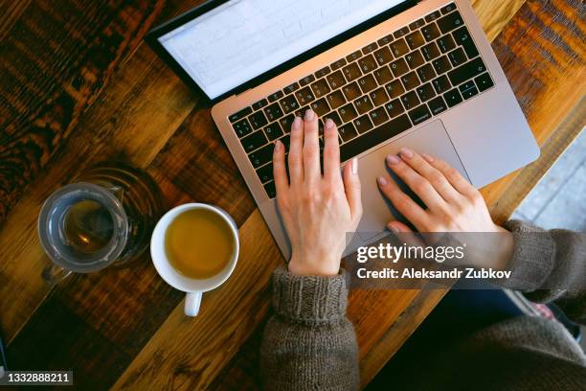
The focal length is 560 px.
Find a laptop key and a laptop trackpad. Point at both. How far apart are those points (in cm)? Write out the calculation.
Laptop key: pixel (374, 137), depth ≈ 61.9 cm
Laptop trackpad: pixel (378, 168), depth ≈ 62.9 cm
Gap across the image ≈ 3.4 cm
Depth gap = 62.9 - 61.9 = 1.0 cm
Distance = √(gap across the image² + depth gap²) = √(3.4² + 1.0²) = 3.5 cm
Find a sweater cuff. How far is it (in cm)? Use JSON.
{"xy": [309, 296], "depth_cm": 60.7}
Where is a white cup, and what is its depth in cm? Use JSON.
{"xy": [181, 279], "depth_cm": 59.7}
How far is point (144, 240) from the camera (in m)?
0.614
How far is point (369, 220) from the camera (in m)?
0.633
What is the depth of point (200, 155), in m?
0.635
